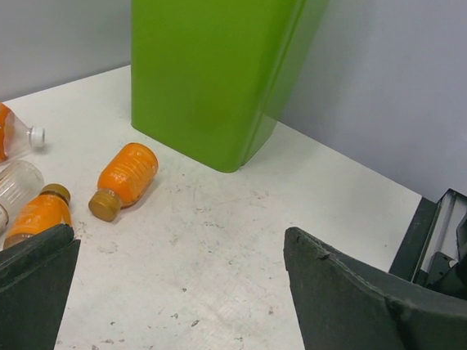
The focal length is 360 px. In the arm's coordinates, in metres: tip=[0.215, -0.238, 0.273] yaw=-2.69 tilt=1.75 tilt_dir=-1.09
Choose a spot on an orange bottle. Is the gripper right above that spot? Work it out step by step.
Orange bottle: pixel (126, 179)
Going straight down, the gripper lands: below the image
Gap right in the image ≈ -0.051 m
Gap up in the image ≈ 0.278 m
Image right, in the arm's axes = (cos(yaw), sin(yaw)) = (cos(-2.69), sin(-2.69)) = (-0.900, -0.436)
Image up, in the arm's axes = (-sin(yaw), cos(yaw)) = (0.436, -0.900)
Move = gap right * image right + gap up * image up = -0.051 * (-0.900, -0.436) + 0.278 * (0.436, -0.900) = (0.167, -0.228) m
Goal = tip + move = (0.215, -0.238) + (0.167, -0.228) = (0.382, -0.466) m
Length of the move = sqrt(0.167^2 + (-0.228)^2) = 0.283 m
Lined up (within 0.02 m)? 0.283 >= 0.02, so no
